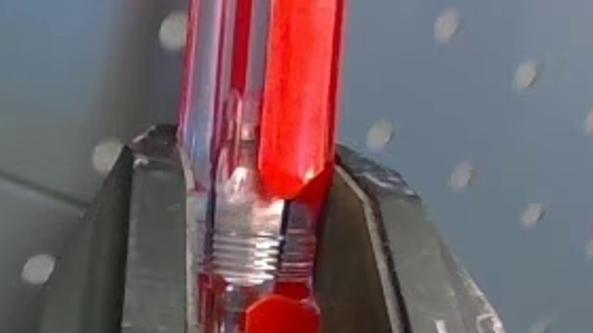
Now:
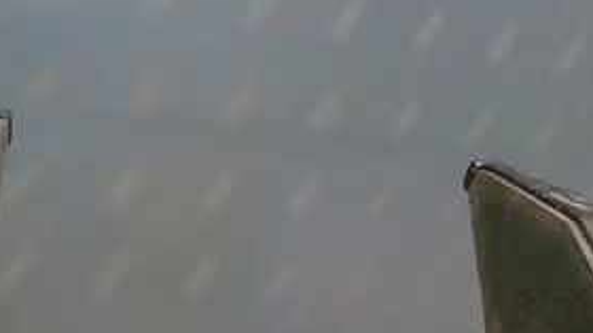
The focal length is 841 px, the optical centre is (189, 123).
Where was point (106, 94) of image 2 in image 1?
[16, 138]
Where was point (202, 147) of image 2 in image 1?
hidden
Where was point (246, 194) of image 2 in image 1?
hidden
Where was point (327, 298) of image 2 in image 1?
out of view
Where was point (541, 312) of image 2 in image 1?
on the gripper
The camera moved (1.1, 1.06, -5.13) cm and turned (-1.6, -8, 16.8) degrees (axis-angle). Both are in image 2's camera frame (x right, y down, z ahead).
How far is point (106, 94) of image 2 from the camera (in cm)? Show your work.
Same point in image 1: (16, 138)
Lens distortion: small
Without the rotation = (16, 138) rotated by (1.6, 8, -16.8) degrees = (142, 146)
Shift in y = 146 - 94 = 52 px
Pixels from centre = 146 - 123 = 23 px
Depth = (focal length * move down - pixels from centre * move ahead) / shift = (841 * 1.06 - 23 * (-5.13)) / 52 = (891.46 - (-117.99)) / 52 = 1009.45 / 52 = 19.4 cm
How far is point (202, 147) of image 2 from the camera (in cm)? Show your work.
Same point in image 1: hidden, so can't triangulate
Estimated depth: about 20.4 cm
